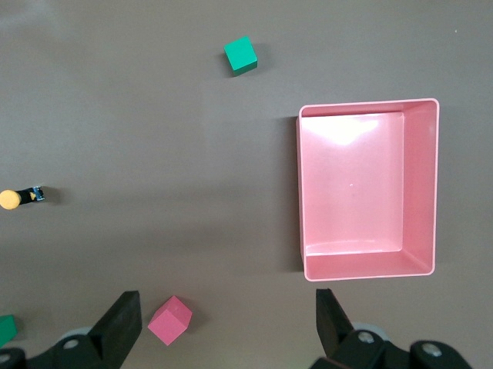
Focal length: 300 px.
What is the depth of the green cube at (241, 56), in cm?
54.4
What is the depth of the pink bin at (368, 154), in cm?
56.2
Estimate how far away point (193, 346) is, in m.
0.69
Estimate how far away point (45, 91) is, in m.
0.61
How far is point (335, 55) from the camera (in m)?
0.59
